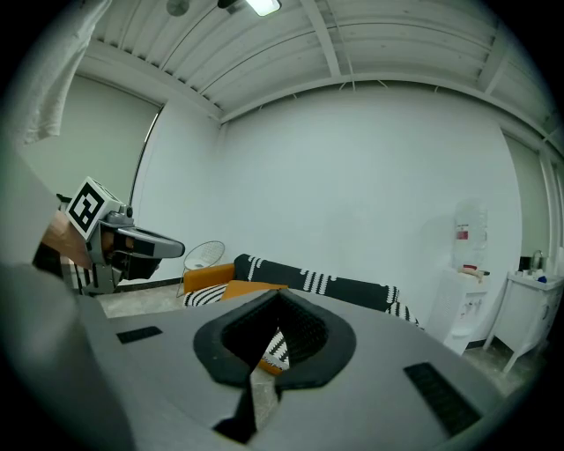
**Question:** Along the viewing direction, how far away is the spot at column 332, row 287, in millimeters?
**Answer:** It's roughly 951 mm from the lens.

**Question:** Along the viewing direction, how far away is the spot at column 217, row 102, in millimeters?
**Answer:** It's roughly 1665 mm from the lens.

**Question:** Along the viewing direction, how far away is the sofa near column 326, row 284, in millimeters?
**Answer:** It's roughly 980 mm from the lens.

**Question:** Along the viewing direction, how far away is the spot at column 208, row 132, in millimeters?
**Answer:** It's roughly 1853 mm from the lens.

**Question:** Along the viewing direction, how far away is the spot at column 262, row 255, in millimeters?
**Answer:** It's roughly 1382 mm from the lens.

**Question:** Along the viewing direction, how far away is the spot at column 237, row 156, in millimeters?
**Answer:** It's roughly 1776 mm from the lens.

